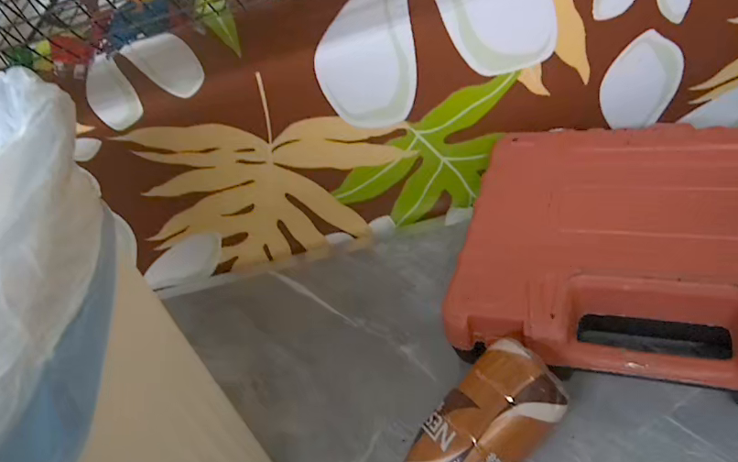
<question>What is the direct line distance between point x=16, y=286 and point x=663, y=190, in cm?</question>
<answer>~40.0 centimetres</answer>
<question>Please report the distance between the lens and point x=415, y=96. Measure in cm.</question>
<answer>~50.8 centimetres</answer>
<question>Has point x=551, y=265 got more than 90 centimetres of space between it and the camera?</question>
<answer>no</answer>
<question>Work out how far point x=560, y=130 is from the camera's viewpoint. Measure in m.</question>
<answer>~0.500 metres</answer>
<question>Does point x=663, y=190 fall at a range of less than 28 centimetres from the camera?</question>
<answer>no</answer>
